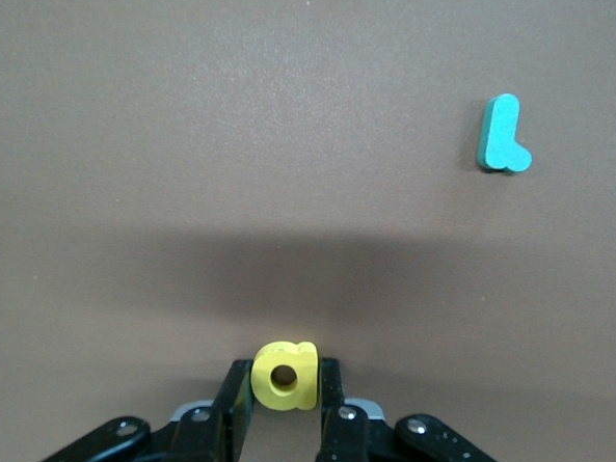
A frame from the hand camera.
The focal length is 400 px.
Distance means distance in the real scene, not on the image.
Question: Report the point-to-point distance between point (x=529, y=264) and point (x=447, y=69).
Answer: 78 mm

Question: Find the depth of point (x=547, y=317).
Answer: 152 mm

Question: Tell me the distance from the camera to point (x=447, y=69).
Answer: 140 mm

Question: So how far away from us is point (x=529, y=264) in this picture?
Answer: 150 mm

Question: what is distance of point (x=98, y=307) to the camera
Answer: 151 mm

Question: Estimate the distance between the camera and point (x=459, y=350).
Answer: 154 mm

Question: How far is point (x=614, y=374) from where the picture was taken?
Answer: 155 mm

